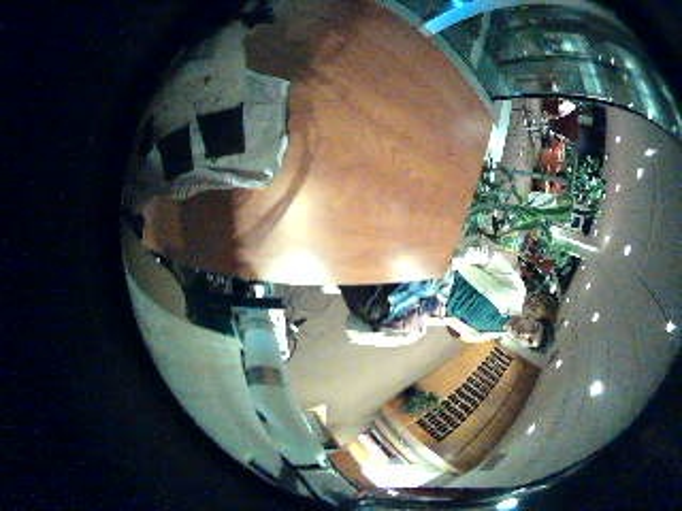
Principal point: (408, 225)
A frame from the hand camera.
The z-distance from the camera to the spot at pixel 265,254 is 7.9 inches.
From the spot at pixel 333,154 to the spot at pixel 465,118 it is 14.7 inches.
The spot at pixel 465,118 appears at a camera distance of 15.2 inches.
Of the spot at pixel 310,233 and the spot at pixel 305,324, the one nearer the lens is the spot at pixel 310,233.
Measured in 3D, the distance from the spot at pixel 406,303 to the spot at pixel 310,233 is 21.2 inches.
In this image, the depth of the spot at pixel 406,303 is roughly 25.3 inches.
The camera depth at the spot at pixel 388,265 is 14.5 inches.
